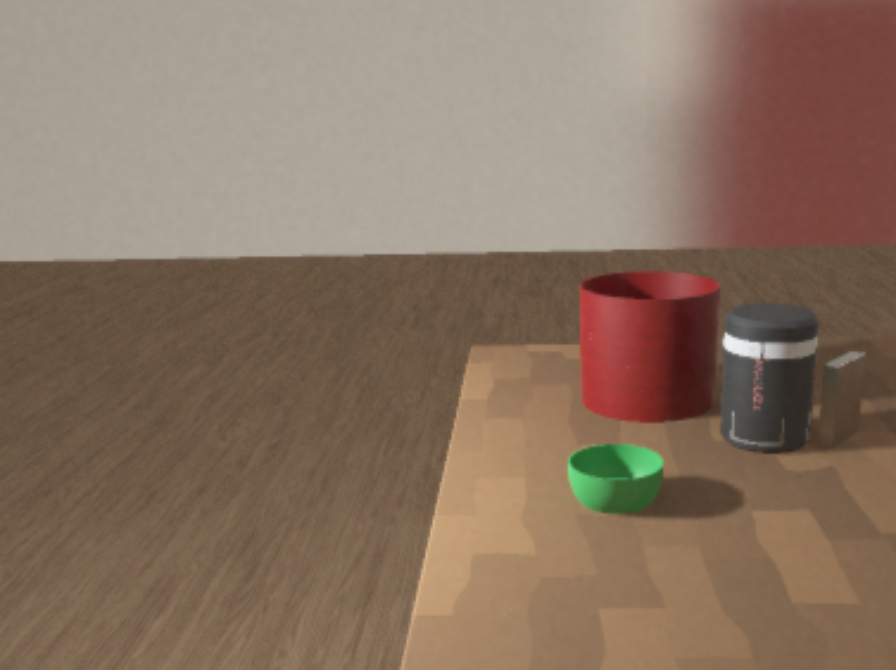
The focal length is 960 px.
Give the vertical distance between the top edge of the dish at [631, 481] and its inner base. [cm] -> 2.4
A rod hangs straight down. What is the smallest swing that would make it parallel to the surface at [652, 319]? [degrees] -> 0
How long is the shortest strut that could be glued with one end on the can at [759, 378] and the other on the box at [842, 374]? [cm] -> 0.7
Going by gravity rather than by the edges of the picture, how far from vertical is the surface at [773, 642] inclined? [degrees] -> 90
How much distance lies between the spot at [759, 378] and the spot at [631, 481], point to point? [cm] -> 16.4
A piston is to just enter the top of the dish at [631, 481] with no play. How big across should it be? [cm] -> 6.6
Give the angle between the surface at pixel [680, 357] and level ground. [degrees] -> 89
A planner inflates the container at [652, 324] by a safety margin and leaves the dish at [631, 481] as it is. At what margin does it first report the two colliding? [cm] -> 13.0
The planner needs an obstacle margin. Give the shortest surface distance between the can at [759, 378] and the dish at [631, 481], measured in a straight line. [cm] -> 10.6
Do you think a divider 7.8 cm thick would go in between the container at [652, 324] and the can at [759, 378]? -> nope
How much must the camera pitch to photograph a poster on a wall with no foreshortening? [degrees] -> 14
